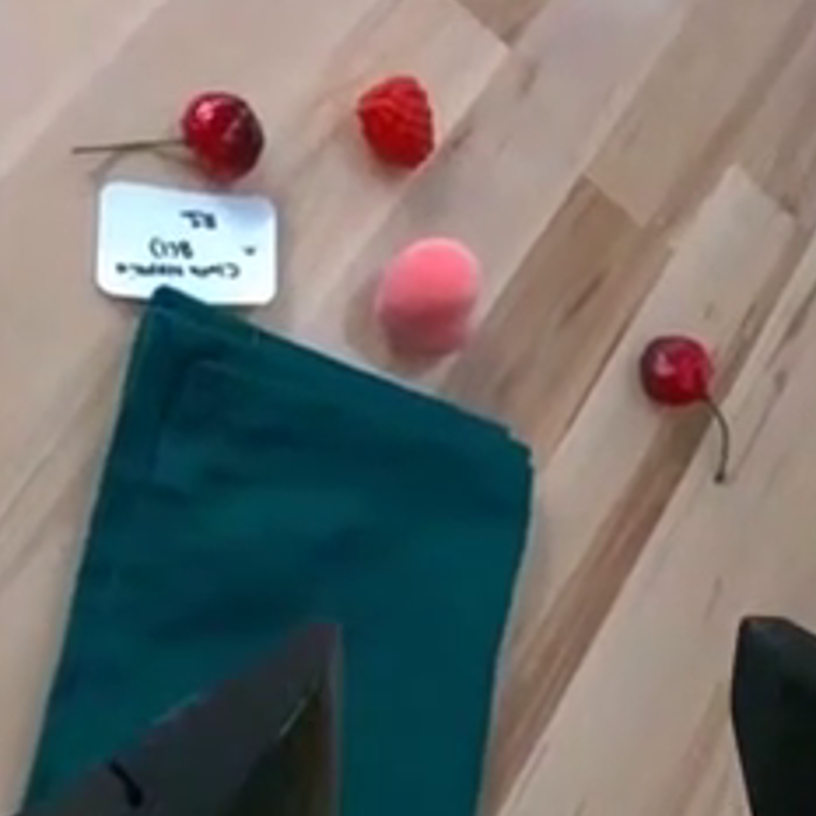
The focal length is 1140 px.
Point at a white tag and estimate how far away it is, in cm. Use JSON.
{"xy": [187, 239], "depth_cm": 32.9}
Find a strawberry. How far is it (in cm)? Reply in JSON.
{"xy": [390, 106], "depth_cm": 34.5}
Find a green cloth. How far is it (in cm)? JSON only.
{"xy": [313, 499], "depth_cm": 32.3}
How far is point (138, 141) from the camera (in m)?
0.329
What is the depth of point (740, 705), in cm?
10.4
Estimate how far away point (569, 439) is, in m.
0.373
